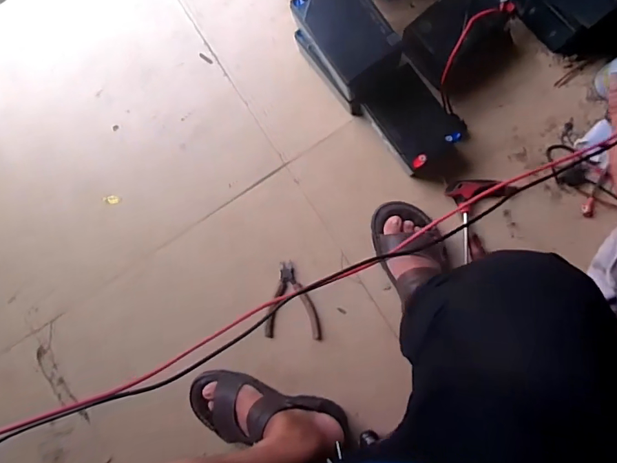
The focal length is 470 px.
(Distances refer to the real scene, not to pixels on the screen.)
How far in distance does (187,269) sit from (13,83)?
1.632 ft

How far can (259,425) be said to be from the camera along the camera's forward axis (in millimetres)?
784

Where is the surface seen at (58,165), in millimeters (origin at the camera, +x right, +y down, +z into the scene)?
(-500, -132, 945)

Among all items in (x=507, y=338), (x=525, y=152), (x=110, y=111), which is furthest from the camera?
(x=110, y=111)

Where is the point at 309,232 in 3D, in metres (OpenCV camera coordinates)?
(0.003, 0.002, 0.868)

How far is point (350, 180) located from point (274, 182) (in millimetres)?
144

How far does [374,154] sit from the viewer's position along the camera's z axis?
867 mm

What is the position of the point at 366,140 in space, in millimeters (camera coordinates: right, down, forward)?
(107, -168, 858)

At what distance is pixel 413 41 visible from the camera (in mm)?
747

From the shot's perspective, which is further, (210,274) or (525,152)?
(210,274)

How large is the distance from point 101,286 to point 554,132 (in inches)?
35.63

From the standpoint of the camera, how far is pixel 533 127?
2.680ft

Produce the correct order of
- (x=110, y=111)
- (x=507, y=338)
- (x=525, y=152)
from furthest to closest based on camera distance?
(x=110, y=111) > (x=525, y=152) > (x=507, y=338)

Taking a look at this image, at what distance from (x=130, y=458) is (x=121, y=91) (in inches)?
27.97

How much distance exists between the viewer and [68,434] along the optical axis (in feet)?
3.056

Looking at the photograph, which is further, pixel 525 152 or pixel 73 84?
pixel 73 84

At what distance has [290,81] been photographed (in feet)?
2.848

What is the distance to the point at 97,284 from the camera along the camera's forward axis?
94.4 centimetres

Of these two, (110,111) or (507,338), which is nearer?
(507,338)

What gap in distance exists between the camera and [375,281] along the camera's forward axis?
0.861 metres

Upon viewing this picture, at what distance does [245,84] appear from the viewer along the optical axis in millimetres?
879

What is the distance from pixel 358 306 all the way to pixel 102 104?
624 millimetres

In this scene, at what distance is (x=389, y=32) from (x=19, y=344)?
2.929ft
